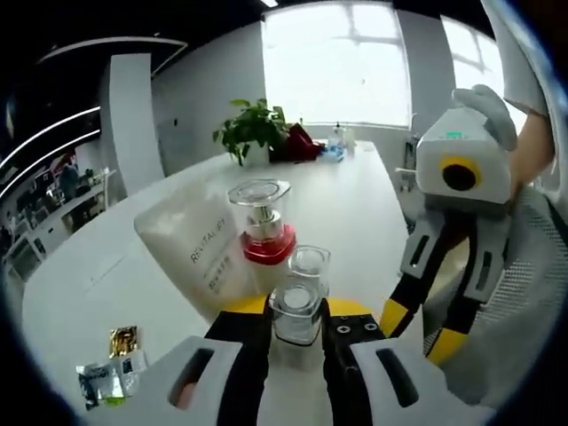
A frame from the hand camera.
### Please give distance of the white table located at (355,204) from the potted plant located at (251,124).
57.9cm

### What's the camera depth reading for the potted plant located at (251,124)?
It's roughly 75.3cm from the lens.

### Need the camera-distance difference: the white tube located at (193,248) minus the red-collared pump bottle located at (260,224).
Roughly -4.9cm.

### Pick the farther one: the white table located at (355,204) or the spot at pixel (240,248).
The white table located at (355,204) sits farther back.

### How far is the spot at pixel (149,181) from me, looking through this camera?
About 221.5cm.

